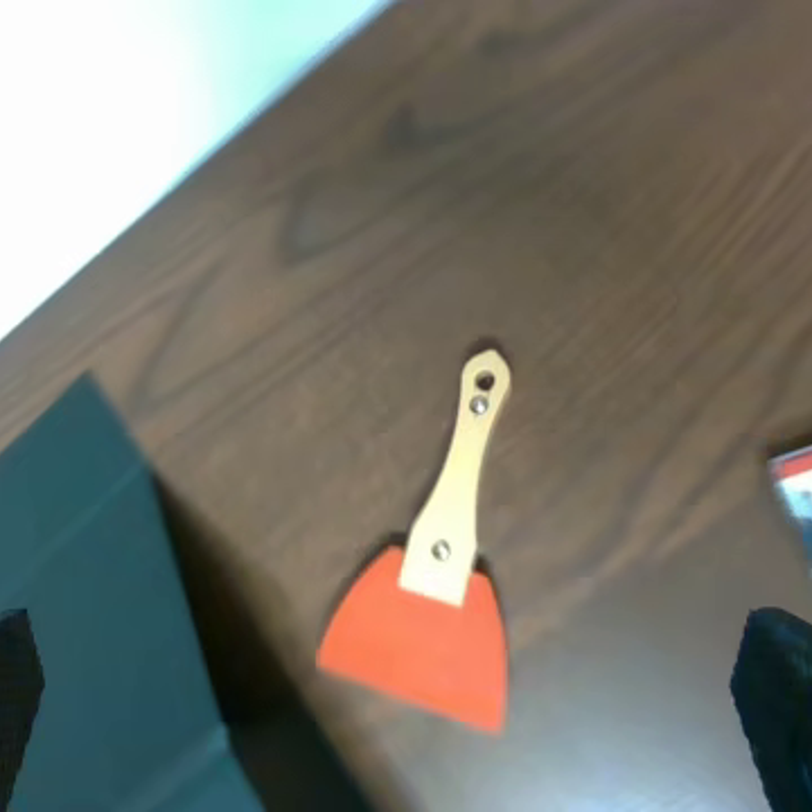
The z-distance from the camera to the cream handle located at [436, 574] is 378 mm.
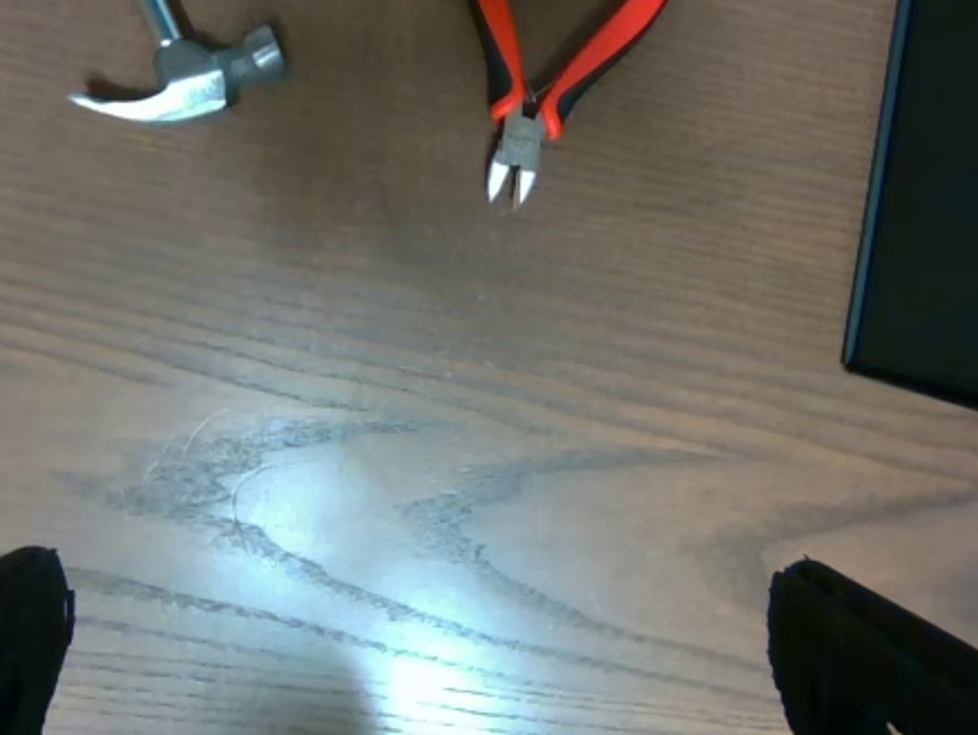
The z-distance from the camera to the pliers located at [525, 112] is 236 mm.
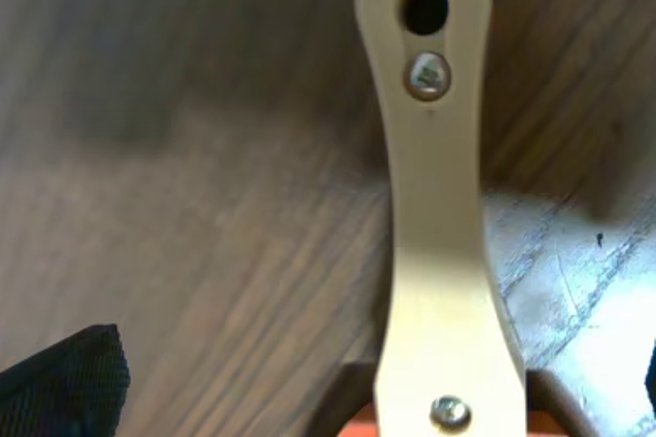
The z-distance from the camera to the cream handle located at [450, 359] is 119 mm.
